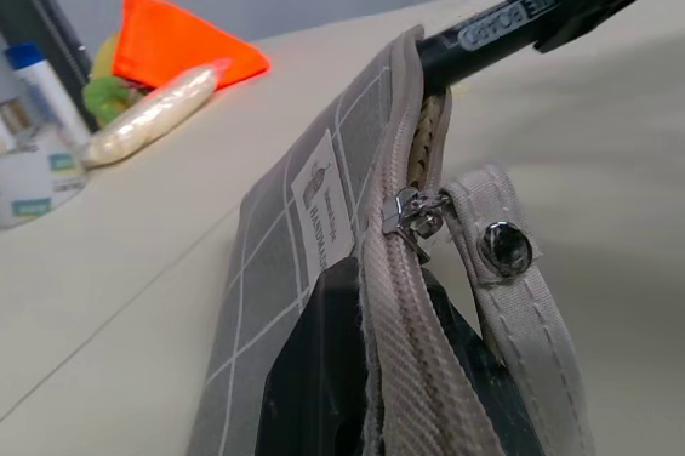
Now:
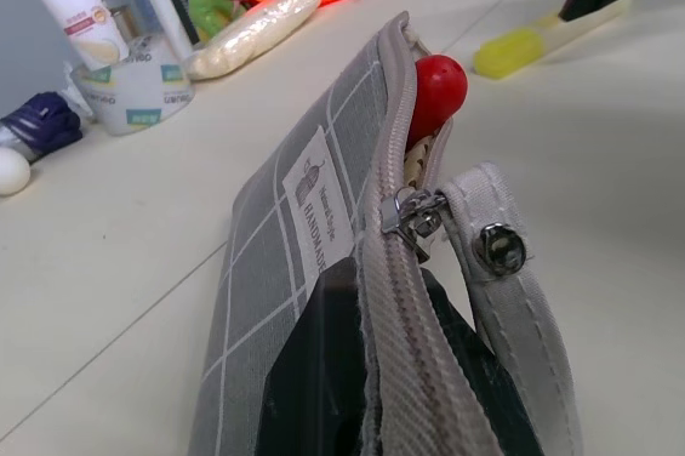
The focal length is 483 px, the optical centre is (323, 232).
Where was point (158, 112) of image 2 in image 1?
[47, 201]
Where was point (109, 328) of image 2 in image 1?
out of view
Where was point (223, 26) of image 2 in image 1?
[119, 113]
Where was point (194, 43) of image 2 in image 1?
[94, 130]
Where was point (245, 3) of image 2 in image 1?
[143, 90]
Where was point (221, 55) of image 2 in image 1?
[114, 141]
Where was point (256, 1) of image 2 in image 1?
[153, 88]
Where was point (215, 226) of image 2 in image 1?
[90, 315]
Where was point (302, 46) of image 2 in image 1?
[197, 128]
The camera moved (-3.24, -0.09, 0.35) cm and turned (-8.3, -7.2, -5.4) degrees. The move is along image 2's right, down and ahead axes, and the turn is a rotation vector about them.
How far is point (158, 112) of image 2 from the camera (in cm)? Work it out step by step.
In image 1: (47, 201)
Lens distortion: small
With the camera's turn undone = (47, 201) rotated by (8.3, 7.2, 5.4) degrees = (124, 111)
Parallax in x = 124 - 158 = -34 px
Pixels from centre = 124 - 323 = -199 px
Depth = (focal length · move right - pixels from centre · move ahead) / parallax = (483 · (-3.24) - (-199) · 0.35) / (-34) = (-1564.92 - (-69.65)) / (-34) = -1495.27 / (-34) = 44.0 cm
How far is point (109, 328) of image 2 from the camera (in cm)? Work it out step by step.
In image 1: out of view, so can't triangulate
Depth ≈ 22.7 cm
